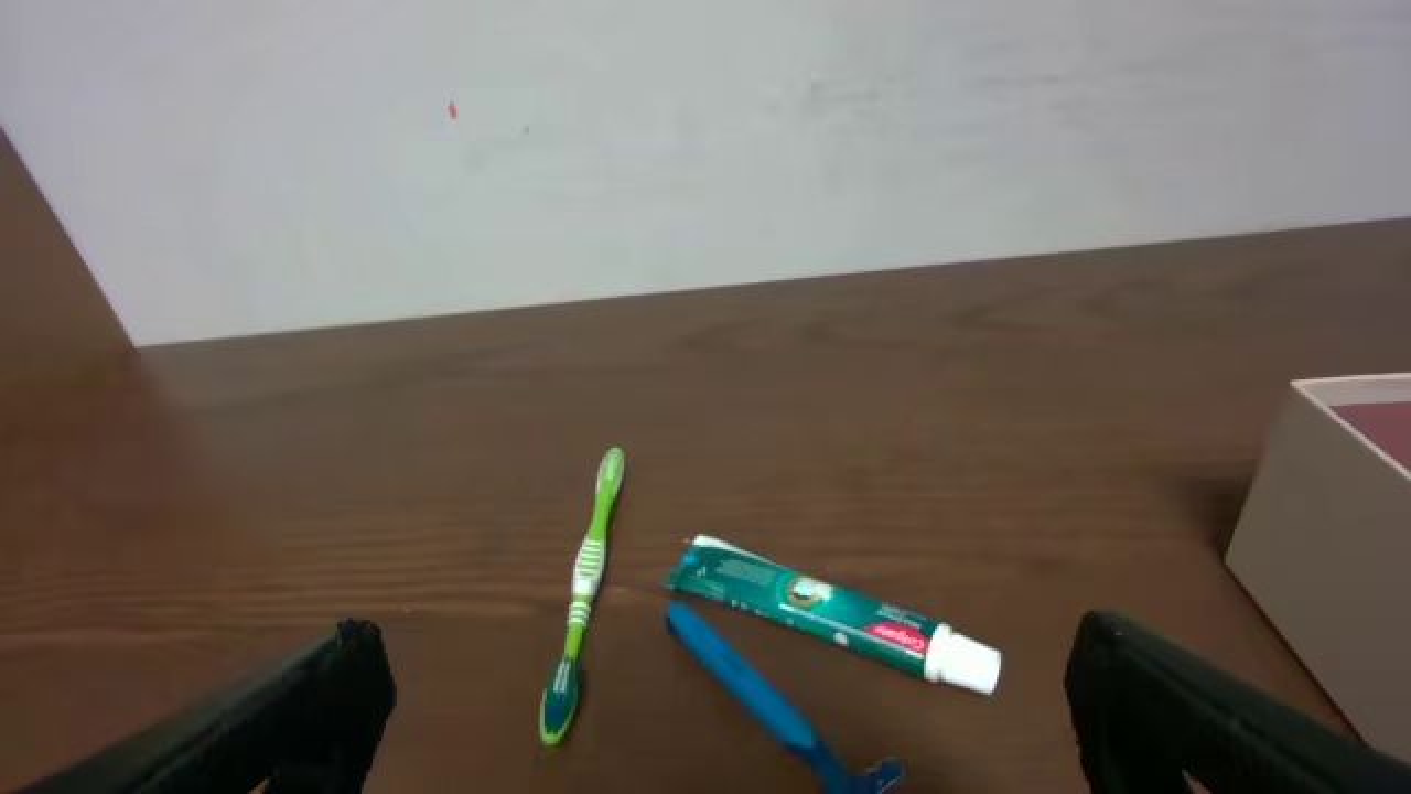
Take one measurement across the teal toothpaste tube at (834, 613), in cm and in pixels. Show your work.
Actual span ≈ 13.9 cm
Endpoints: (681, 558), (997, 673)
Span in the image = sqrt((997 - 681)^2 + (673 - 558)^2) = 336 px
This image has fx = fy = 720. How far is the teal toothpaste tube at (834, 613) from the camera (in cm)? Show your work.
Depth = focal length * actual span / span in the image = 720 * 13.9 / 336 = 29.8 cm
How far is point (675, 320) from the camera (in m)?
0.57
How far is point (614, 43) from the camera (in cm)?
50.6
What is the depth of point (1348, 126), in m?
0.54
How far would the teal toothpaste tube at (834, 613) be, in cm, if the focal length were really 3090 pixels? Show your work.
Depth = focal length * actual span / span in the image = 3090 * 13.9 / 336 = 127.8 cm
